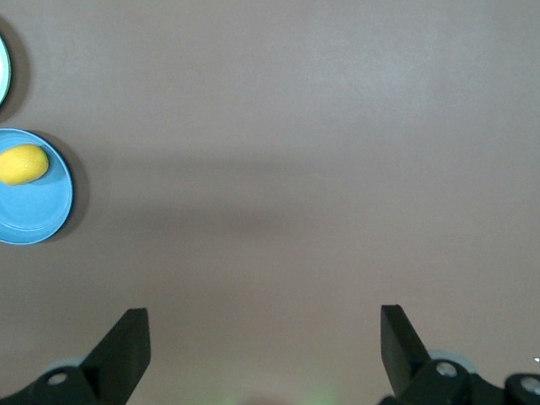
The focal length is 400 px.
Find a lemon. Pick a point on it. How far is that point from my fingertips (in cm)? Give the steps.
Where the fingertips would meet: at (266, 311), depth ≈ 16.4 cm
Lemon: at (21, 166), depth ≈ 61.2 cm
Ahead = object depth − fingertip depth = 61.2 − 16.4 = 44.8 cm
Right of the fingertips ≈ -41.4 cm
Down from the fingertips ≈ -6.3 cm
Straight-line distance = √(ahead² + right² + down²) = √(44.8² + (-41.4)² + (-6.3)²) = 61.3 cm
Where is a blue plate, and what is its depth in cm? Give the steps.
Location: (25, 213)
Opposite edges: (19, 129), (19, 244)
Size in pixels = 244 − 129 = 115 px
True size ≈ 19.8 cm
Distance = focal length × true size ÷ size in pixels = 400 × 19.8 ÷ 115 = 68.9 cm
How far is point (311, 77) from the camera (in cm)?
61.8
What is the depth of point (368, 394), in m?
0.704
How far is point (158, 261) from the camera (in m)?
0.686
